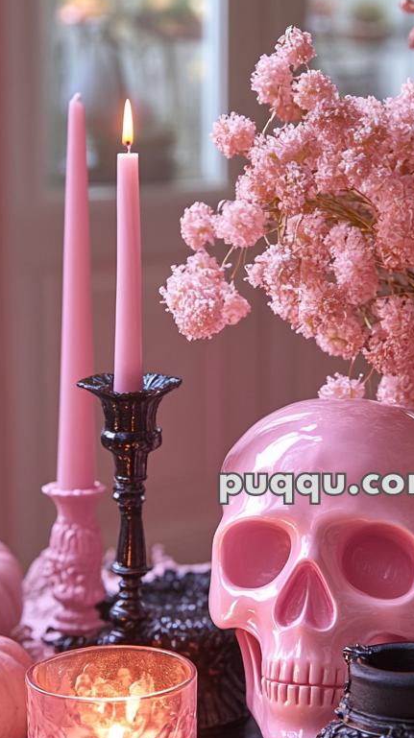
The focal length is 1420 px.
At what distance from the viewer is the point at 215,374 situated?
3086mm

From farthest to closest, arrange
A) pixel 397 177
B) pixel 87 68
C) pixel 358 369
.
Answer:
pixel 87 68 → pixel 358 369 → pixel 397 177

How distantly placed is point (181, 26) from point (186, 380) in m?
0.76

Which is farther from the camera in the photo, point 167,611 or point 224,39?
point 224,39

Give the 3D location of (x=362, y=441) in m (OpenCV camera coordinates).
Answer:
(0.11, 0.05, 0.97)

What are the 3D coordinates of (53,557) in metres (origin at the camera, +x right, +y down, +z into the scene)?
(-0.13, 0.16, 1.18)

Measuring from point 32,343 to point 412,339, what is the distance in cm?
180

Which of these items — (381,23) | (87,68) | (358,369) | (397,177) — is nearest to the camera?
(397,177)

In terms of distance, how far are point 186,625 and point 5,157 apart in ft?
5.52

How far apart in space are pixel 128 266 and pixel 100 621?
33 cm

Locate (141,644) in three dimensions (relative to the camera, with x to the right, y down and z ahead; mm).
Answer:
(-48, 205, 1049)

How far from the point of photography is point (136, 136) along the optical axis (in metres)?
2.92

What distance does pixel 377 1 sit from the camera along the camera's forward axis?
354 centimetres

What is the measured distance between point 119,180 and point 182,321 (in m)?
0.11

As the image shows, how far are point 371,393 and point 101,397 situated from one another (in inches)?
16.0

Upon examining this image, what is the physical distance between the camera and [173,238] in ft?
9.79

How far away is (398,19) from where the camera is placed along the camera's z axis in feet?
11.8

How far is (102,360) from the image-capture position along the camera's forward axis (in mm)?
2770

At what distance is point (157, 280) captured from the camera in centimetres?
296

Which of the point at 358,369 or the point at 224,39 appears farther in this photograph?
the point at 224,39

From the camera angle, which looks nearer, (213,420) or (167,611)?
(167,611)

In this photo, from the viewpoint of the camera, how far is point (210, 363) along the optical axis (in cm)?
307

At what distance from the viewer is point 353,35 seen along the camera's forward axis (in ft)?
11.4
